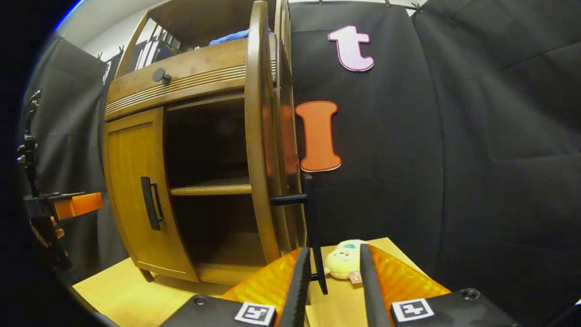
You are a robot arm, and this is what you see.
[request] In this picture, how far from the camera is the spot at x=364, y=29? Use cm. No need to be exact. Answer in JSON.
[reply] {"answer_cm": 88}
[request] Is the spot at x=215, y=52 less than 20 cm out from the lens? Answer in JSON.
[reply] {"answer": false}
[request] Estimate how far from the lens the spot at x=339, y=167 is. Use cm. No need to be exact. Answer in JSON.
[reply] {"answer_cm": 94}
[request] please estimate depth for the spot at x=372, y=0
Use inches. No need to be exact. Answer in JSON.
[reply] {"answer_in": 35}
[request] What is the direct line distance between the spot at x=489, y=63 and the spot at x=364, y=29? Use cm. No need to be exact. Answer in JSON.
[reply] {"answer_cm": 68}
